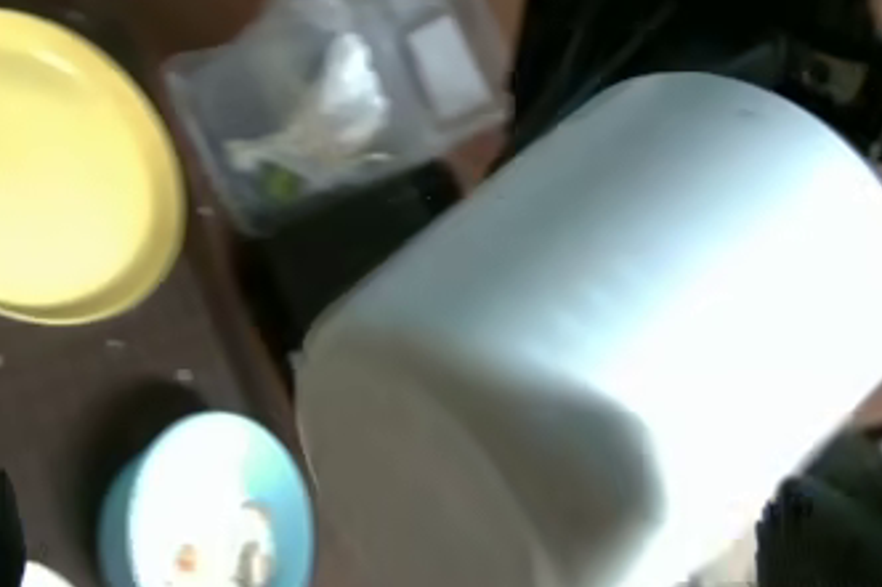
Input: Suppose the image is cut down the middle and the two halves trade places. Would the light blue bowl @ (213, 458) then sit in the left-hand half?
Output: no
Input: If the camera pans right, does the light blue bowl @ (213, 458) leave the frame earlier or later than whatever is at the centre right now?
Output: earlier
